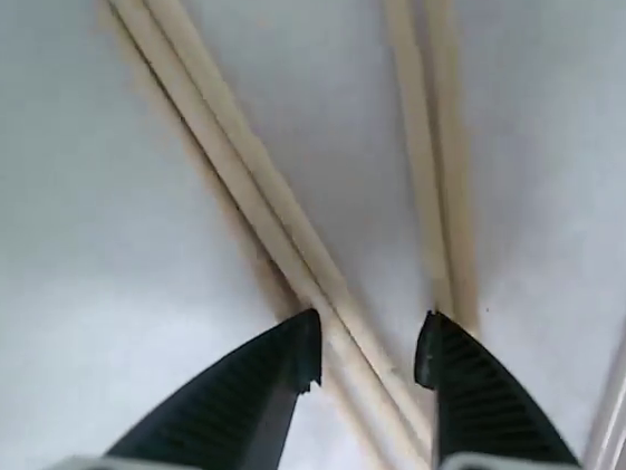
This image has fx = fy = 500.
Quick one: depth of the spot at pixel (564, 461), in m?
0.076m.
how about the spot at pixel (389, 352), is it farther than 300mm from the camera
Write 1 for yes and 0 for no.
0
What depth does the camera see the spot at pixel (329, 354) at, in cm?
13.8cm.
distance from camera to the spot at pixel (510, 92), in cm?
11.7cm.
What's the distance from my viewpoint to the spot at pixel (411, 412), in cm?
14.7cm.
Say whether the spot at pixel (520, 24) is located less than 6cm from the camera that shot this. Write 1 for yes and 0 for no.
0
